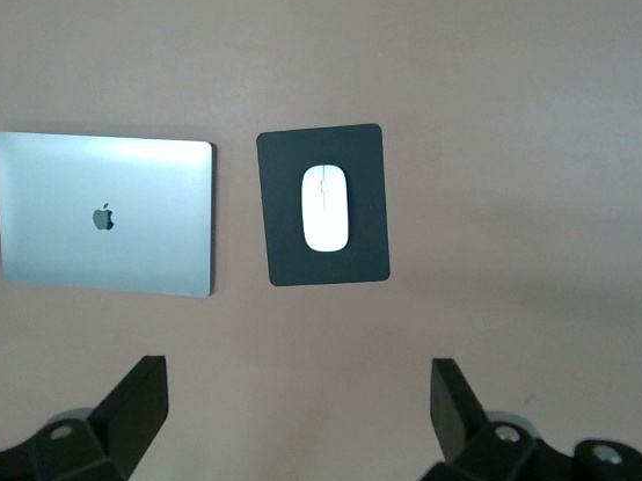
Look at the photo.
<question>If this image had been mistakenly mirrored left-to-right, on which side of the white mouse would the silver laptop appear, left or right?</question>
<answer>Right.</answer>
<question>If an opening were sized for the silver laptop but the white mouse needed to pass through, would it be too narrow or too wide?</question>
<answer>Too wide.</answer>
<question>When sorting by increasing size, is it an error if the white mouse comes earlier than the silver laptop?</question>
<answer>No.</answer>
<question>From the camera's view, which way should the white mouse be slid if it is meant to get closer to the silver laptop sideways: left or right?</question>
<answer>Left.</answer>
